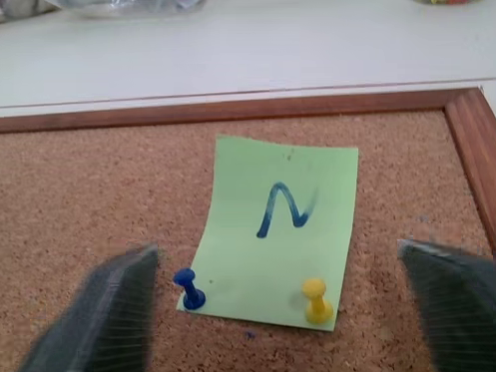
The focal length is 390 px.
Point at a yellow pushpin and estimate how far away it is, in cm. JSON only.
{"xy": [318, 309], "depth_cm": 11.1}
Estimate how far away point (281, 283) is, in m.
0.13
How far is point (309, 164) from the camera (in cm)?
15.5
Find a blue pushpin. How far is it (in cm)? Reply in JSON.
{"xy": [194, 296], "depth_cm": 12.2}
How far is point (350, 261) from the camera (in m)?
0.13
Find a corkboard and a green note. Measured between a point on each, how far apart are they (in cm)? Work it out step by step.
Corkboard: pixel (21, 211), depth: about 17.7 cm
Green note: pixel (251, 264), depth: about 13.3 cm
Gap in the image plane: about 10.4 cm
Depth gap = 17.7 - 13.3 = 4.4 cm
Total distance = sqrt(gap in the image plane^2 + depth gap^2) = sqrt(10.4^2 + 4.4^2) = 11.3 cm
